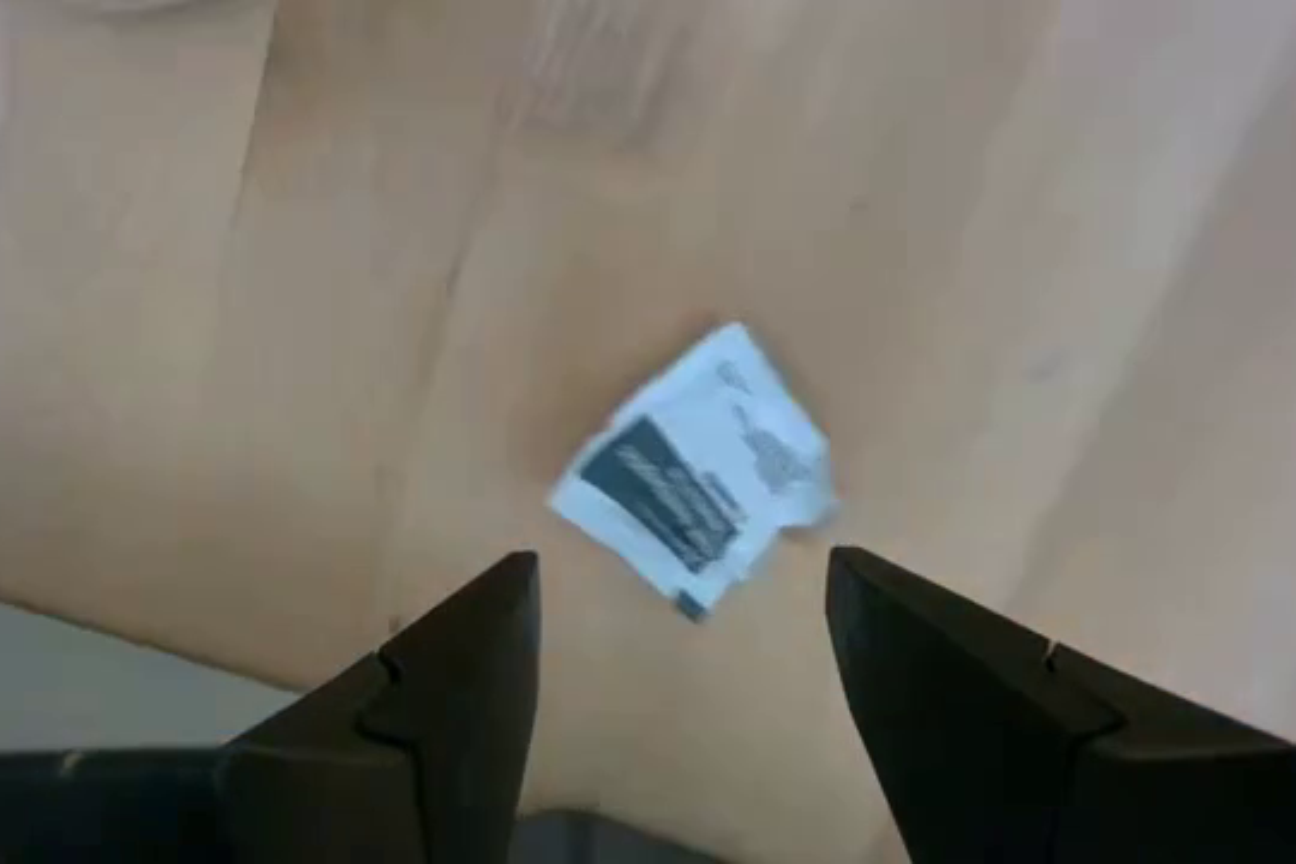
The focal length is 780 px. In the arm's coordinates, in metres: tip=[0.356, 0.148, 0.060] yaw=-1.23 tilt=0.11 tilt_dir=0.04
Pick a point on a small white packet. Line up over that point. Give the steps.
Small white packet: at (699, 476)
Where the gripper would land: (647, 465)
Offset right in the image ≈ 0.011 m
Offset up in the image ≈ -0.003 m
Image right, in the arm's axes = (cos(yaw), sin(yaw)) = (cos(-1.23), sin(-1.23)) = (0.334, -0.942)
Image up, in the arm's axes = (-sin(yaw), cos(yaw)) = (0.942, 0.334)
Move = offset right * image right + offset up * image up = 0.011 * (0.334, -0.942) + (-0.003) * (0.942, 0.334) = (0.001, -0.011) m
Goal = tip + move = (0.356, 0.148) + (0.001, -0.011) = (0.357, 0.137) m
Distance to move = sqrt(0.001^2 + (-0.011)^2) = 0.011 m
Lined up already (within 0.02 m)? 0.011 < 0.02, so yes
